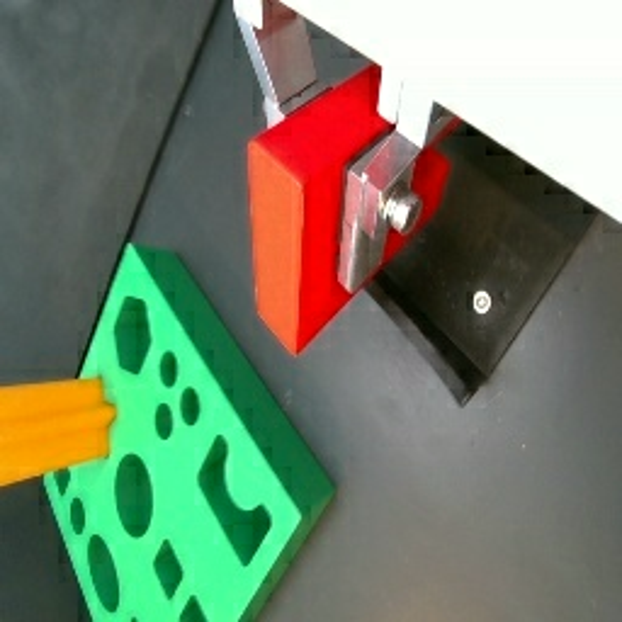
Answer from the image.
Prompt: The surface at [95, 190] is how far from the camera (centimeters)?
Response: 38.3

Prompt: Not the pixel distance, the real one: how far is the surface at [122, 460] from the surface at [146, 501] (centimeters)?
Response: 4.3

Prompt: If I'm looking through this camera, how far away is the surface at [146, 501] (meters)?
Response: 0.353

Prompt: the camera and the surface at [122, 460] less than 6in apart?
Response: no

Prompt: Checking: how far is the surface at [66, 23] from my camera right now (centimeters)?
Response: 33.1

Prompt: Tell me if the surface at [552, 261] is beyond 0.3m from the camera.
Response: no

